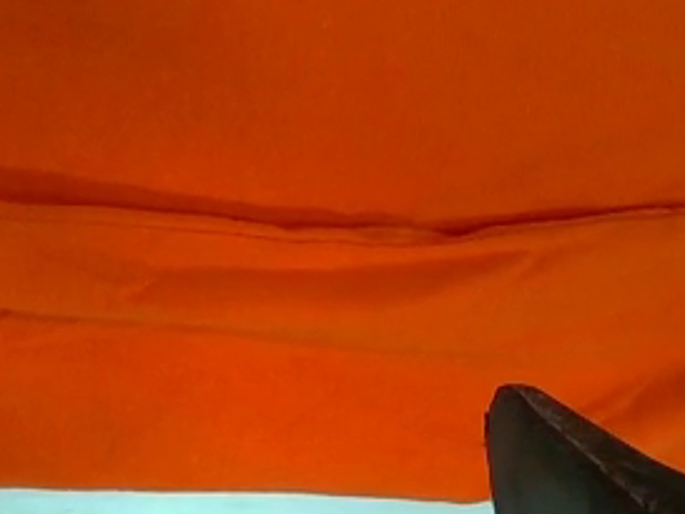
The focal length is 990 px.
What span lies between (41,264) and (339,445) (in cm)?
10.1

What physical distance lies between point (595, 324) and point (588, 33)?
84mm

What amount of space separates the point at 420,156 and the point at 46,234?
0.323 ft

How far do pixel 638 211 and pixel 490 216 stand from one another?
0.163ft

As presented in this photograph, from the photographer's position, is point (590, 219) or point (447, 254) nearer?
point (447, 254)

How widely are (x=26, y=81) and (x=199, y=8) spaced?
1.67 inches

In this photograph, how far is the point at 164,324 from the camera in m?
0.233

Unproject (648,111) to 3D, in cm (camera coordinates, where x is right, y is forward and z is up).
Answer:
(8.5, 28.6, 4.1)

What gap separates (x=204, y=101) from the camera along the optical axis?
0.230m

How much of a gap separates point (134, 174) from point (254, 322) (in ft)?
0.154

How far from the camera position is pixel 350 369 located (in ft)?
0.871

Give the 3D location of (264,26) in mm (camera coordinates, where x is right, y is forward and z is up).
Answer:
(-19, 232, 54)

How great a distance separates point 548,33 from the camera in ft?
0.869

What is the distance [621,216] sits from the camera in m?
0.292

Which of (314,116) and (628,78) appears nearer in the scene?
(314,116)

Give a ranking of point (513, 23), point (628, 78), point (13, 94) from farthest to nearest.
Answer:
point (628, 78) → point (513, 23) → point (13, 94)

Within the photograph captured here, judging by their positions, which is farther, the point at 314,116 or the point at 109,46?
the point at 314,116

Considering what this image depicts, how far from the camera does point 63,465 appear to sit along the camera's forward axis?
23.7 cm

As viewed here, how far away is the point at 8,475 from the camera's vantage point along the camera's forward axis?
0.231m

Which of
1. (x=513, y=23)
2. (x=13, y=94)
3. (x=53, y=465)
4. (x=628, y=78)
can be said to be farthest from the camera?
(x=628, y=78)

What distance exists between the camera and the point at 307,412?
264 mm

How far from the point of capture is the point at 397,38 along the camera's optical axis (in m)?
0.247

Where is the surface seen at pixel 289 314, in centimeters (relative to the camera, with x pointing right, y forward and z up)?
(-1.4, 24.8, -1.5)
